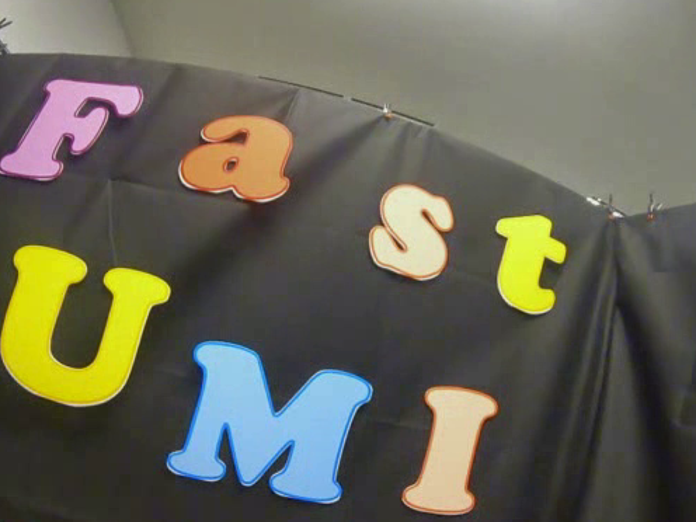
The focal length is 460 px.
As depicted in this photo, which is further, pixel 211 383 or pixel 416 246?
pixel 416 246

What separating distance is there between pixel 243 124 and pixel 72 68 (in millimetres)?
483

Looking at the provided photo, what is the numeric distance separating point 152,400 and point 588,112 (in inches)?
101.74

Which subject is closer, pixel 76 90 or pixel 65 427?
pixel 65 427

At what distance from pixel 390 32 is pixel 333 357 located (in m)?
2.109

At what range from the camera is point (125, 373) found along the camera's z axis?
0.699 m

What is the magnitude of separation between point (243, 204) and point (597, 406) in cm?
92.8

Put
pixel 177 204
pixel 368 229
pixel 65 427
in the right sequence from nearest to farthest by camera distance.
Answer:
1. pixel 65 427
2. pixel 177 204
3. pixel 368 229

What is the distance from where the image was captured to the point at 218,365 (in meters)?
0.761

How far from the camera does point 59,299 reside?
69.6 centimetres

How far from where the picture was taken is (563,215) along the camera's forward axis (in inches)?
45.45

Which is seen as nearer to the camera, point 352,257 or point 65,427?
point 65,427

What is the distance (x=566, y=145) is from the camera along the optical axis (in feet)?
7.805

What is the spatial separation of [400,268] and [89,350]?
2.050 ft

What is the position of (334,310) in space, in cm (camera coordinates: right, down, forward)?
(-2.5, 10.7, 85.3)

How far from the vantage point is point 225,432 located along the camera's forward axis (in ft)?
2.392

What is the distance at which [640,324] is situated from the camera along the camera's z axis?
0.925 meters

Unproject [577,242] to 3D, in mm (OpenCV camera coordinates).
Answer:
(622, -90, 1130)

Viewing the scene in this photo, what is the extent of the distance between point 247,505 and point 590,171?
2.697m

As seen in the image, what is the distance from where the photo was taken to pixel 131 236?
778 millimetres

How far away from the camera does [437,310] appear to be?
3.009 ft

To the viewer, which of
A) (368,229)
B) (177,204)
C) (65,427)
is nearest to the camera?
(65,427)

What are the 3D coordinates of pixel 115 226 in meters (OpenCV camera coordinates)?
(-0.428, -0.093, 0.774)
